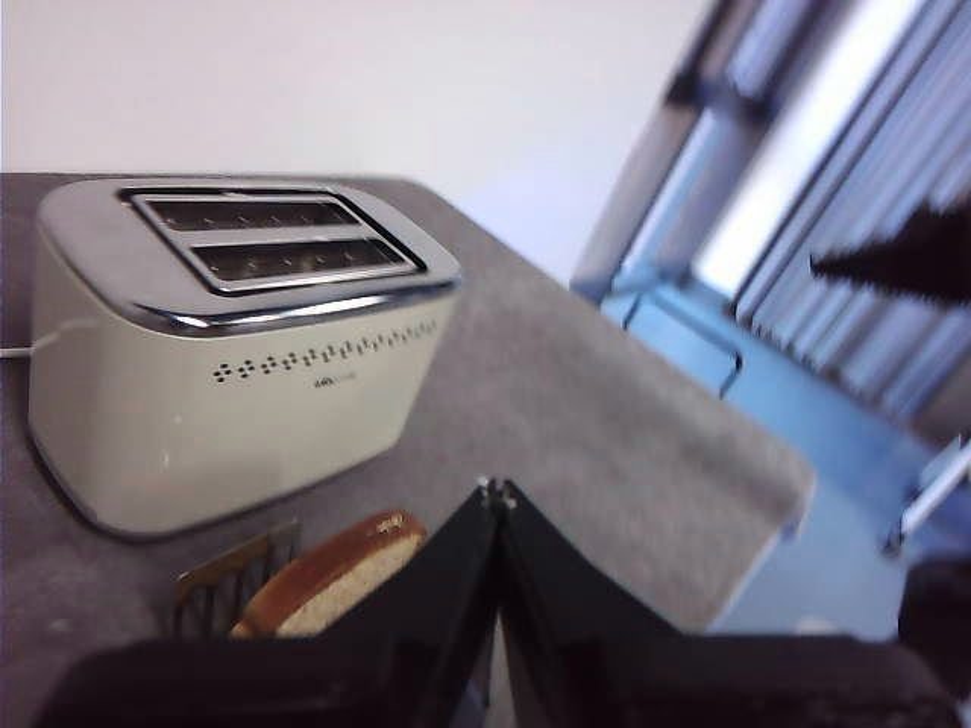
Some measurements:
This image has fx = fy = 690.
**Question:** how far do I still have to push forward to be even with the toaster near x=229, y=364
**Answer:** 23.8 cm ahead.

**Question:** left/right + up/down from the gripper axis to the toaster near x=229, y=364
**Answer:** Shift 14.3 cm left and 5.7 cm down.

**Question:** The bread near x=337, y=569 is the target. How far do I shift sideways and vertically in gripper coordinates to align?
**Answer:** The gripper should go 7.2 cm left and 12.2 cm down.

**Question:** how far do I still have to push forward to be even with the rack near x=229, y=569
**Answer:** 25.2 cm ahead.

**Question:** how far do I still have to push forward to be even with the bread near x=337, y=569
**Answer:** 15.1 cm ahead.

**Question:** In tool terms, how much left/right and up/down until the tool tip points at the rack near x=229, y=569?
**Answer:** Move 16.6 cm left and 19.8 cm down.

